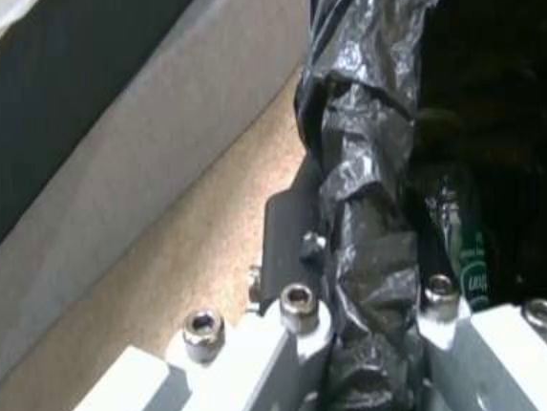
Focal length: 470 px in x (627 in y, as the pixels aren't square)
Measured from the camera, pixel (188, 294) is 57.5 centimeters away.
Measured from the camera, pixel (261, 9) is 61.7 centimeters away.
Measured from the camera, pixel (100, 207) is 58.3 centimeters away.
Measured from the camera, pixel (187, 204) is 65.1 centimeters away.
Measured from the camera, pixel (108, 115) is 53.7 centimeters away.
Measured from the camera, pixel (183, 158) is 63.4 centimeters away.
